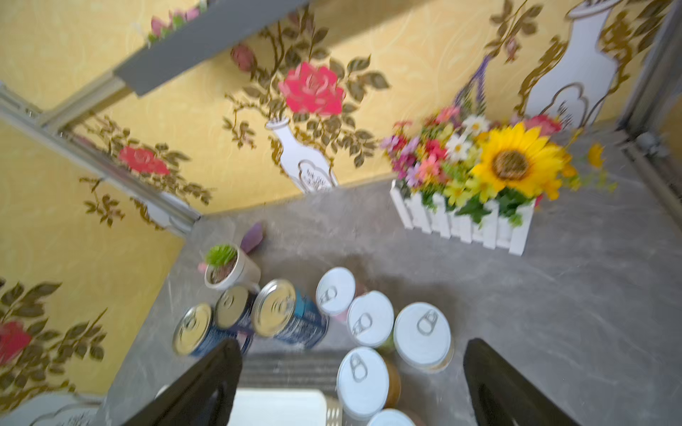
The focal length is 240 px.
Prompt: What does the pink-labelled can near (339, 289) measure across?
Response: 7 cm

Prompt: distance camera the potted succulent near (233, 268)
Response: 51 cm

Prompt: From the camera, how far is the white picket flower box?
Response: 36 cm

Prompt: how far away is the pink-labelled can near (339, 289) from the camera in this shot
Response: 41 cm

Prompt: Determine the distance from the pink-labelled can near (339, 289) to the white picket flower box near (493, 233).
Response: 26 cm

